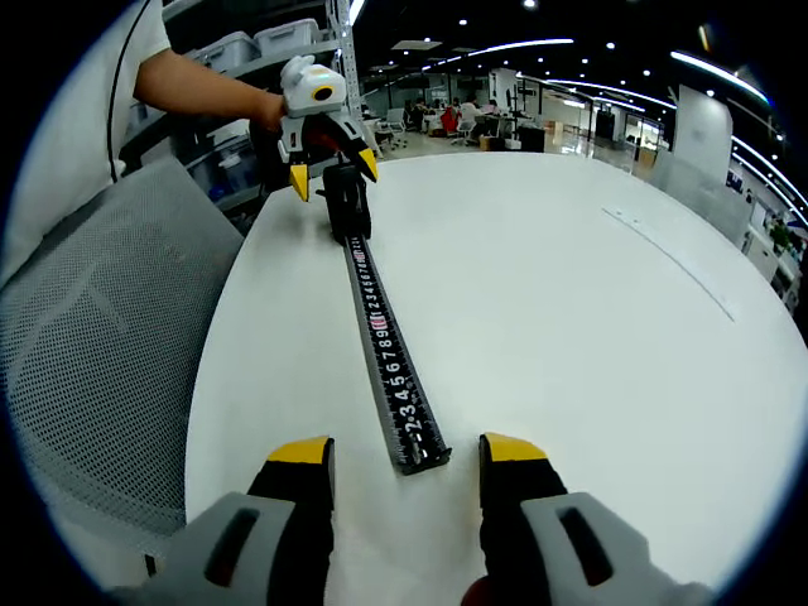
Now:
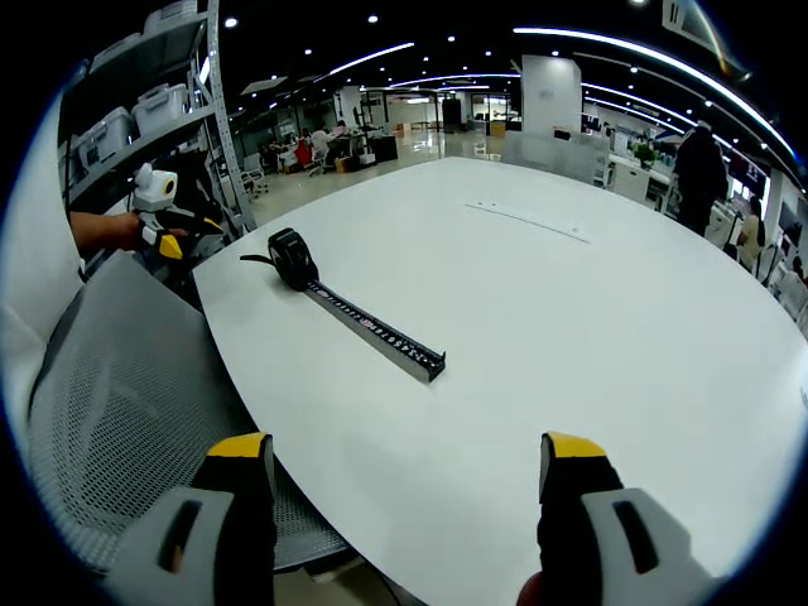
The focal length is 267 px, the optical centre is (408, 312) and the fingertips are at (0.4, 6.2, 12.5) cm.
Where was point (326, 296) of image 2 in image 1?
[361, 260]
